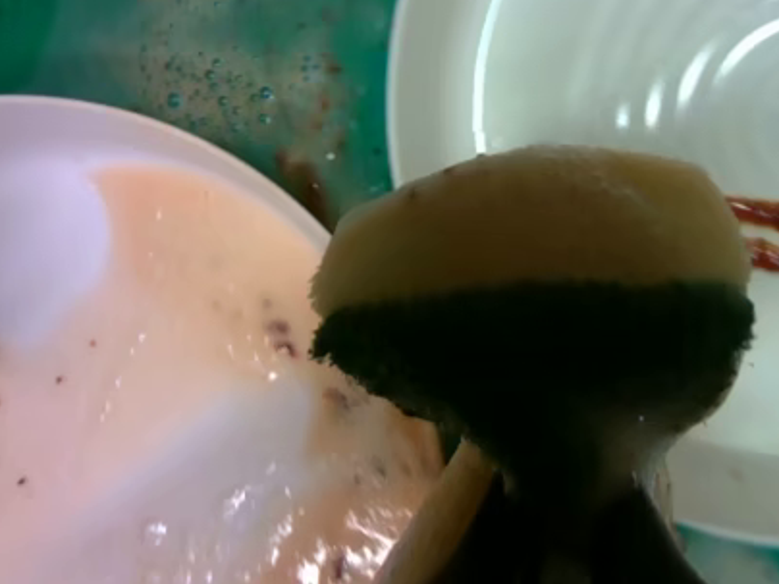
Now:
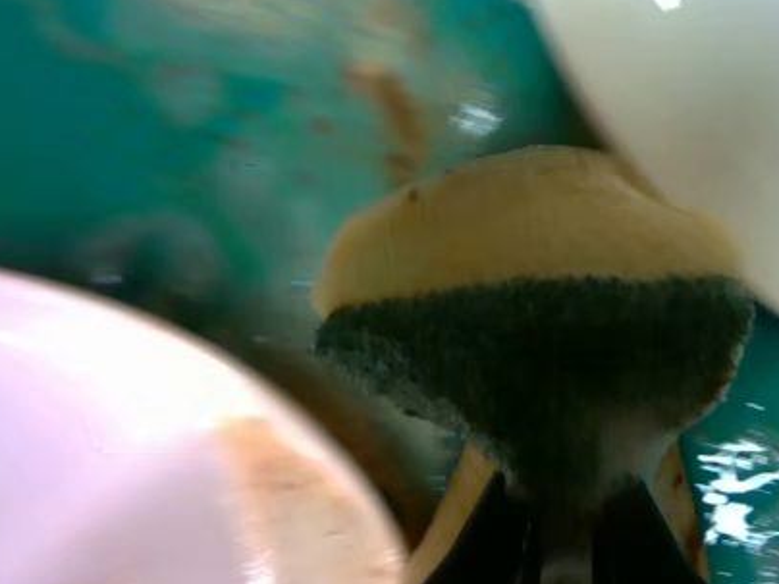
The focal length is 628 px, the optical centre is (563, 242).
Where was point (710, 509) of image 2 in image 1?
hidden
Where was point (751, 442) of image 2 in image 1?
hidden
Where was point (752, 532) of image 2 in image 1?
hidden
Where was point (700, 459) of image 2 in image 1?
hidden
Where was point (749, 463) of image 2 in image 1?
hidden
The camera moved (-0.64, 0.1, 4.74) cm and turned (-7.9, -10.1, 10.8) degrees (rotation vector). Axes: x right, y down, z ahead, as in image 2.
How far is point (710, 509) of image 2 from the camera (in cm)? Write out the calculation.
In image 1: hidden, so can't triangulate
Estimated depth: about 11.5 cm
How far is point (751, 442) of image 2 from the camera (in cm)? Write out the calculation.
In image 1: hidden, so can't triangulate
Estimated depth: about 11.1 cm
